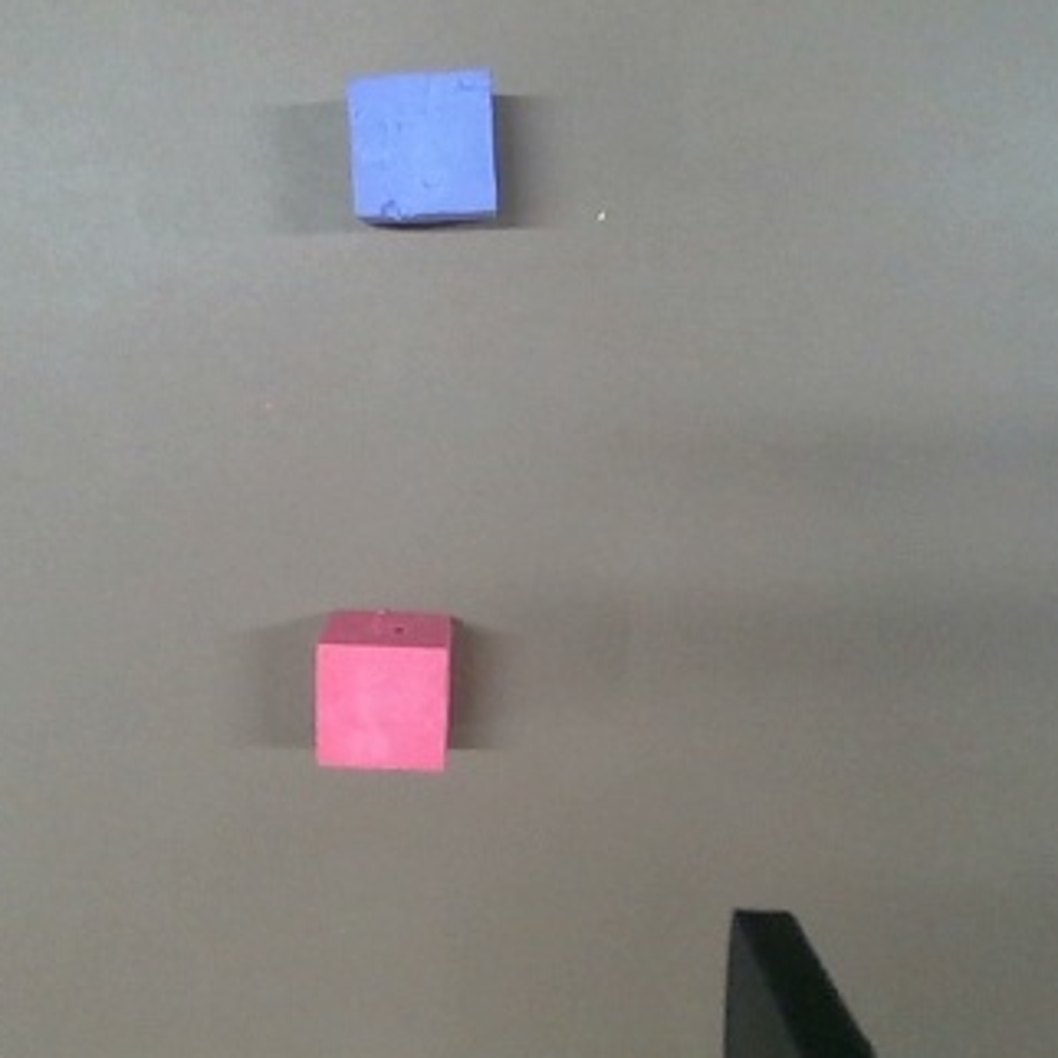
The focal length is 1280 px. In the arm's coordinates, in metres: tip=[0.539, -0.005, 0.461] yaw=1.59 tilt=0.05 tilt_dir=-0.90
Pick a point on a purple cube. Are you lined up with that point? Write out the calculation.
Purple cube: pixel (418, 126)
Where the gripper would land: (452, 514)
Error right in the image ≈ -0.009 m
Error up in the image ≈ 0.174 m
Image right, in the arm's axes = (cos(yaw), sin(yaw)) = (cos(1.59), sin(1.59)) = (-0.019, 1.000)
Image up, in the arm's axes = (-sin(yaw), cos(yaw)) = (-1.000, -0.019)
Move = error right × image right + error up × image up = -0.009 × (-0.019, 1.000) + 0.174 × (-1.000, -0.019) = (-0.174, -0.012) m
Goal = tip + move = (0.539, -0.005) + (-0.174, -0.012) = (0.365, -0.017) m
Distance to move = √((-0.174)² + (-0.012)²) = 0.174 m
Lined up (within 0.02 m)? 0.174 ≥ 0.02, so no
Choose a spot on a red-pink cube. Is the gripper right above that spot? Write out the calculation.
Red-pink cube: pixel (382, 665)
Where the gripper would land: (452, 514)
Error right in the image ≈ -0.031 m
Error up in the image ≈ -0.062 m
Image right, in the arm's axes = (cos(yaw), sin(yaw)) = (cos(1.59), sin(1.59)) = (-0.019, 1.000)
Image up, in the arm's axes = (-sin(yaw), cos(yaw)) = (-1.000, -0.019)
Move = error right × image right + error up × image up = -0.031 × (-0.019, 1.000) + (-0.062) × (-1.000, -0.019) = (0.063, -0.030) m
Goal = tip + move = (0.539, -0.005) + (0.063, -0.030) = (0.602, -0.035) m
Distance to move = √(0.063² + (-0.030)²) = 0.070 m
Lined up (within 0.02 m)? 0.070 ≥ 0.02, so no
